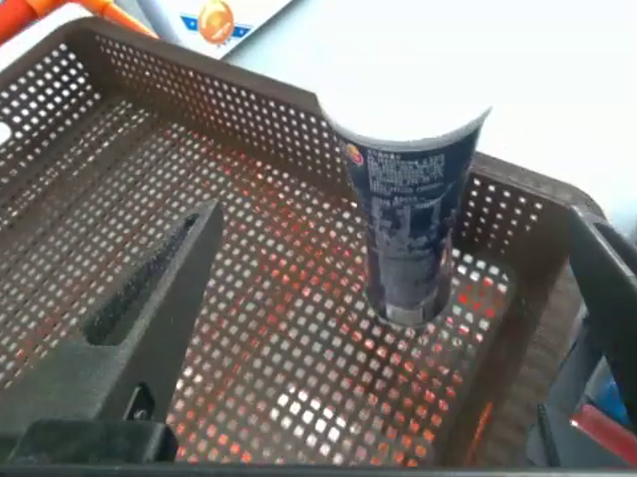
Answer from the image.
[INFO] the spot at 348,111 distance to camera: 6.5 inches.
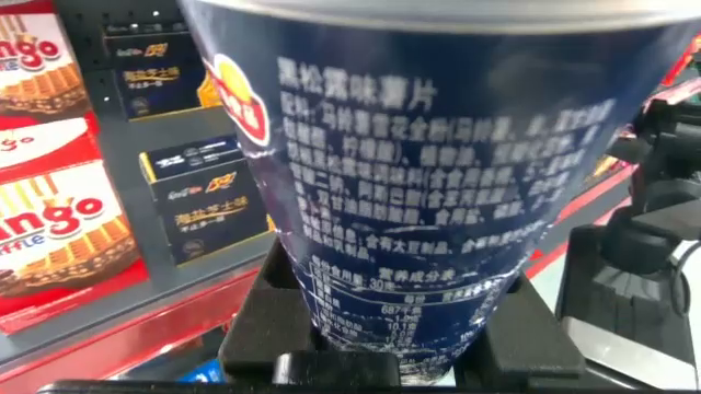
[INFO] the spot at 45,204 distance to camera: 8.0 inches.
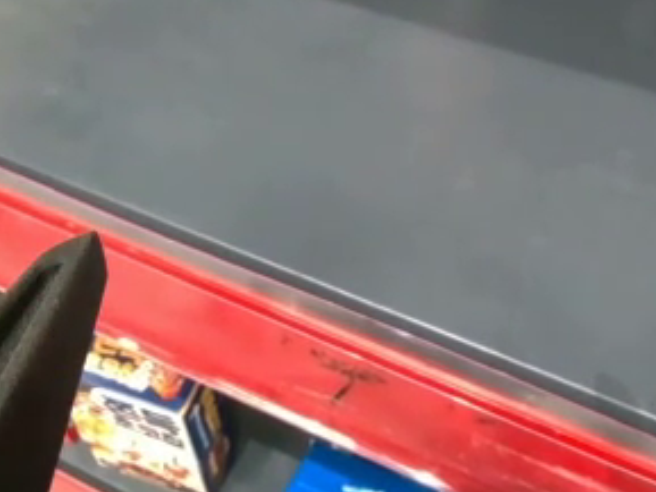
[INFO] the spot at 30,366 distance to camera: 3.7 inches.
